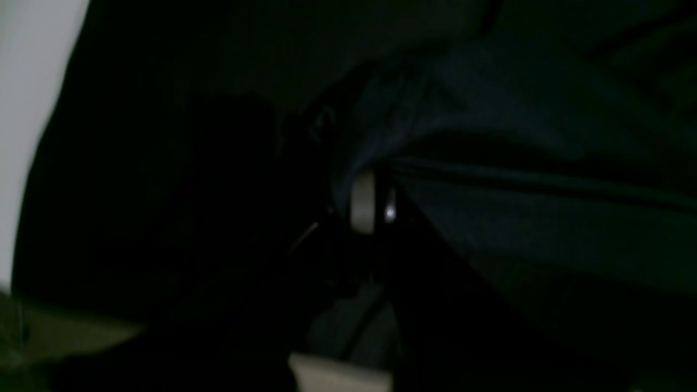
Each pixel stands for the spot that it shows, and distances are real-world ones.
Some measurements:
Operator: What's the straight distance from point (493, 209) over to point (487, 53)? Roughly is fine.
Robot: About 3 inches, straight-line.
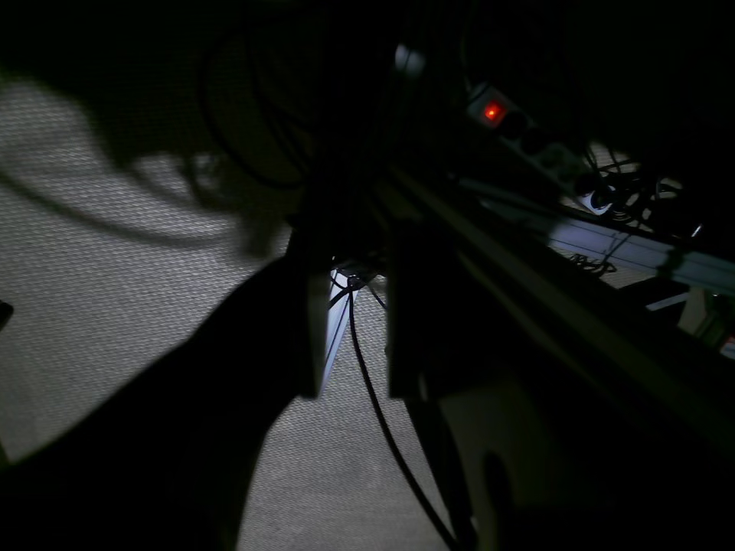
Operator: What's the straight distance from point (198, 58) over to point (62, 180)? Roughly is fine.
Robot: About 10 inches, straight-line.
